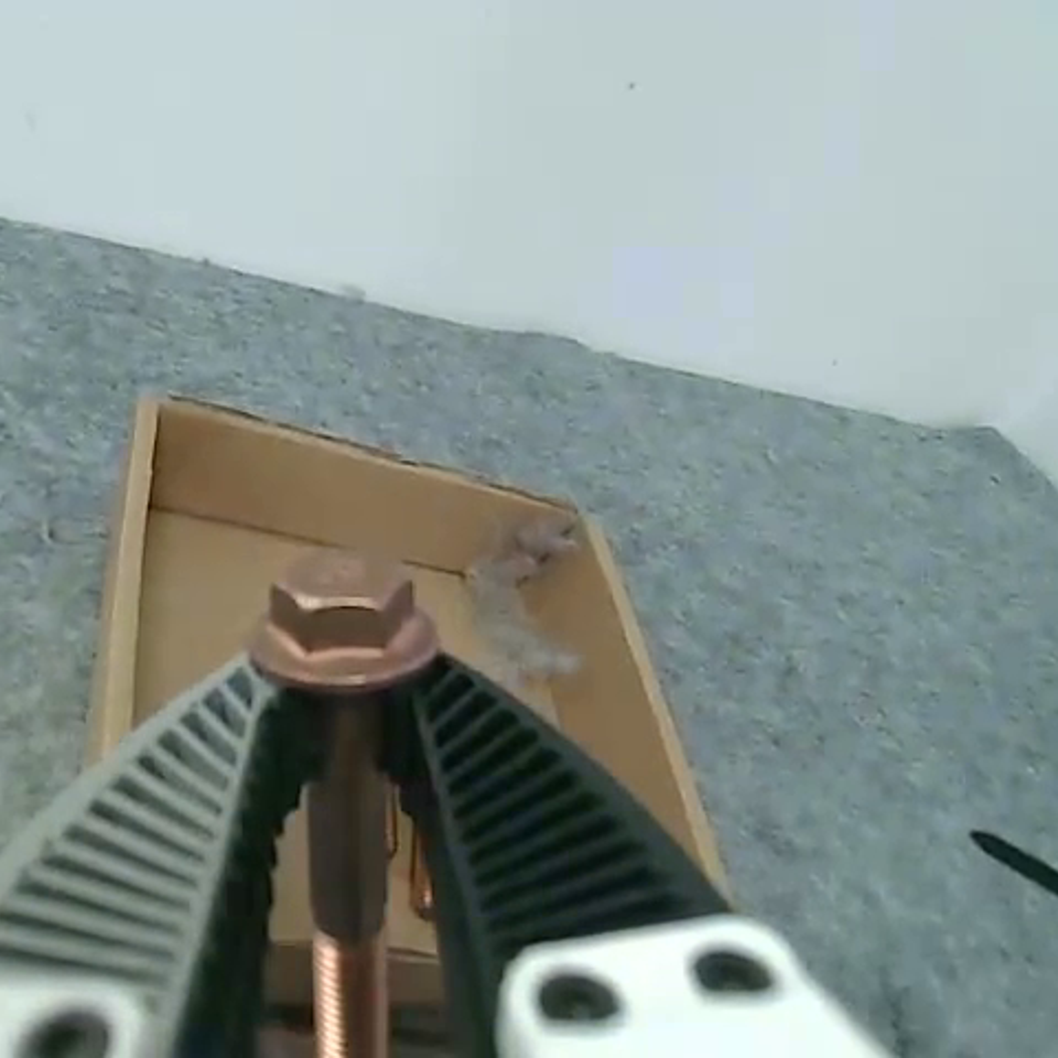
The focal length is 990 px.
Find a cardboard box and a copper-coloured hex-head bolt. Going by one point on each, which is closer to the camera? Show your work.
Cardboard box: at (228, 494), depth ≈ 30.9 cm
Copper-coloured hex-head bolt: at (344, 627), depth ≈ 10.7 cm
Depths: 10.7 < 30.9
Answer: copper-coloured hex-head bolt
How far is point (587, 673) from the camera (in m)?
0.312
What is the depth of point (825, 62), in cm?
46.2
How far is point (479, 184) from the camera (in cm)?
45.5
